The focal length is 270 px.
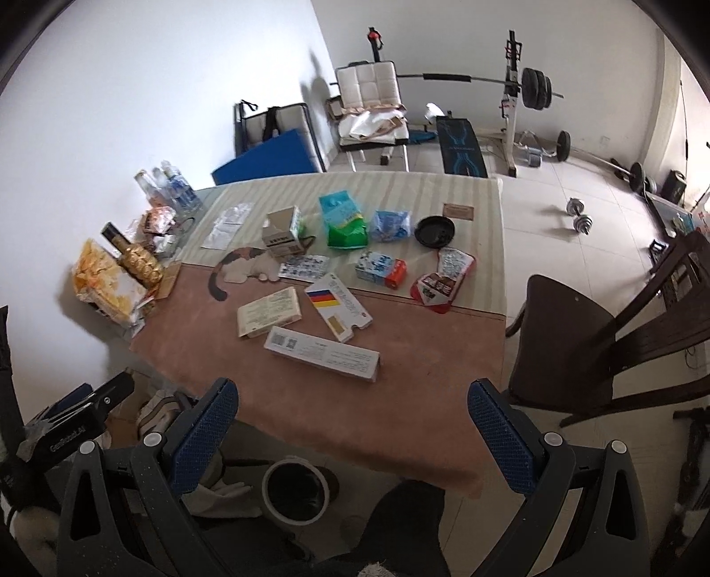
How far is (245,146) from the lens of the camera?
3.833 ft

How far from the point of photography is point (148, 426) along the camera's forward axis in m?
0.664

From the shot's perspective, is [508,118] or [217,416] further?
[508,118]

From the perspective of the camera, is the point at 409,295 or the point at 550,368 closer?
the point at 409,295

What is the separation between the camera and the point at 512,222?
1.411 meters

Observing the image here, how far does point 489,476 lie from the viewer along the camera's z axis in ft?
2.667

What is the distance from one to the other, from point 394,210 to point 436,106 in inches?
79.13

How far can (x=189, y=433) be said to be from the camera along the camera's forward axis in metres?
0.074

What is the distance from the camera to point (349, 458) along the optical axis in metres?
0.389

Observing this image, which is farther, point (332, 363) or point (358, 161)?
point (358, 161)

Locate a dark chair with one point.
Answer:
(590, 351)

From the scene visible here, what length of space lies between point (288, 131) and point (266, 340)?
1.030 m

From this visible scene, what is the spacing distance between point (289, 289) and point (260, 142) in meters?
1.043

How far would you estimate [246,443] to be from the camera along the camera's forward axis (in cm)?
110.4

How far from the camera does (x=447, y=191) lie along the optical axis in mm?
626

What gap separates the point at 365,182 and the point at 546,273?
1126 mm

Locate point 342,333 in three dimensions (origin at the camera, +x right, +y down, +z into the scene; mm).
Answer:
(-16, 58, 484)

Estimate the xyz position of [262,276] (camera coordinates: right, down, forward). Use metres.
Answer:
(-0.211, -0.057, 0.617)
